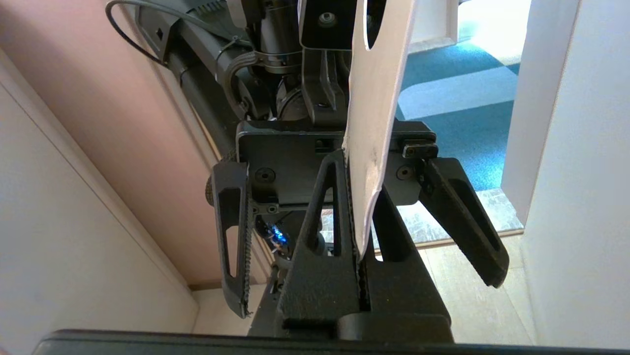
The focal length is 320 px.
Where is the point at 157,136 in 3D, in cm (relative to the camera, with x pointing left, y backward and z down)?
(47.2, -94.6, -12.9)

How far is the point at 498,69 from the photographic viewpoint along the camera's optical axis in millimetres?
1856

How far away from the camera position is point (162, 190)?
3.486 ft

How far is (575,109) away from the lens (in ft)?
1.878

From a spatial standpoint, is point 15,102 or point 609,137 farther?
point 15,102

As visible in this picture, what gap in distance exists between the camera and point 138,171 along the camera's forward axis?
1017 millimetres

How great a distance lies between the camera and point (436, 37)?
7.833 feet

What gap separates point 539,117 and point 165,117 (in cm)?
101.1

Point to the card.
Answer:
(376, 98)

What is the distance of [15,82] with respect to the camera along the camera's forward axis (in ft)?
2.703

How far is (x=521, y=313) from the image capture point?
881 mm

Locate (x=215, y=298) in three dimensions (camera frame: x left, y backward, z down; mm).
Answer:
(418, -1331, 492)

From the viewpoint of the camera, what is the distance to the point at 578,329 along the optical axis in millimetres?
584

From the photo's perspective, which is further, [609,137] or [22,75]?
[22,75]

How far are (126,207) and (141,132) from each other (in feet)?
1.006

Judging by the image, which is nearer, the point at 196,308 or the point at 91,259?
the point at 91,259

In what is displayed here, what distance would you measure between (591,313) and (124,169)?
1205 millimetres

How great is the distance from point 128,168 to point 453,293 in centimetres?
109.5
